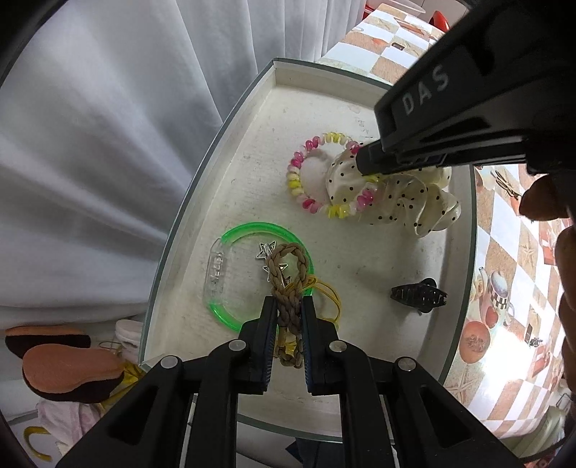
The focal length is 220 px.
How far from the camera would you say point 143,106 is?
11.38 inches

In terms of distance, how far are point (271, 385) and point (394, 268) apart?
12.7 centimetres

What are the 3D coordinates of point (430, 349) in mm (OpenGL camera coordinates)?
(113, -83, -139)

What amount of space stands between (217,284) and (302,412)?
0.384 feet

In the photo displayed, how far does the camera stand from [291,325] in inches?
4.83

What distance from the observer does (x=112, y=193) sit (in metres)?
0.308

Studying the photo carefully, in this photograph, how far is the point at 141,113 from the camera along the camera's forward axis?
29.7cm

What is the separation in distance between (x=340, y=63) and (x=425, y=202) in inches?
8.67

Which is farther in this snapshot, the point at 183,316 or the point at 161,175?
the point at 161,175

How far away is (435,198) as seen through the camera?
0.116 m

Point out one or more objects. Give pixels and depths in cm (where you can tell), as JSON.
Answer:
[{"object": "yellow elastic", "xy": [329, 292], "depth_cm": 15.2}, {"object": "pink-and-yellow coil bracelet", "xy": [296, 167]}, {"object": "white curtain", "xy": [108, 126]}, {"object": "green bangle", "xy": [232, 233]}, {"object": "cream polka-dot scrunchie", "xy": [414, 202], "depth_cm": 12.2}, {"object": "brown braided bracelet", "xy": [288, 259]}]

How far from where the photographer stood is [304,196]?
161 mm

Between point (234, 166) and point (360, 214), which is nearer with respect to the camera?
point (360, 214)

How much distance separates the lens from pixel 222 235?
0.148m

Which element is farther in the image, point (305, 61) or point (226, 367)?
point (305, 61)

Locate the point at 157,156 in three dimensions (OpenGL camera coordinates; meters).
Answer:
(-0.251, 0.170, -0.344)

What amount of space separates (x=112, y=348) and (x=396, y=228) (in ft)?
2.545

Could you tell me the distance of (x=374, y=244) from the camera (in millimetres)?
159
